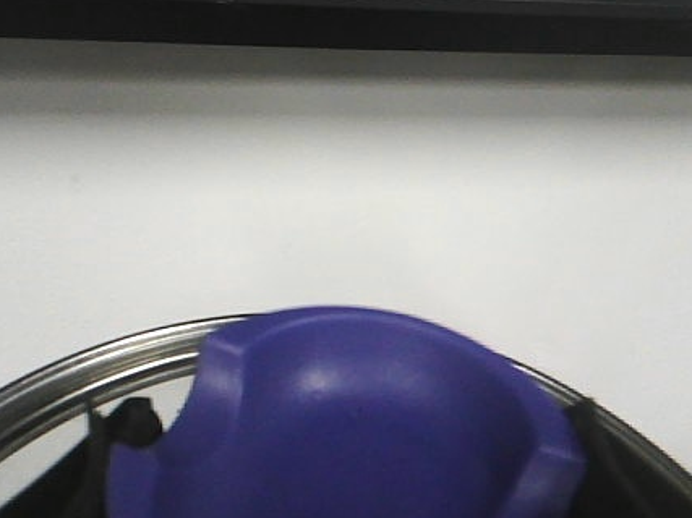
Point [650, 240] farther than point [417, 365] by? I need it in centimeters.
34.9

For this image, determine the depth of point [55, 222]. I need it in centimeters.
37.0

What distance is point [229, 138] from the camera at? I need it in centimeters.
37.7

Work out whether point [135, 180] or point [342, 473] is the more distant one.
point [135, 180]

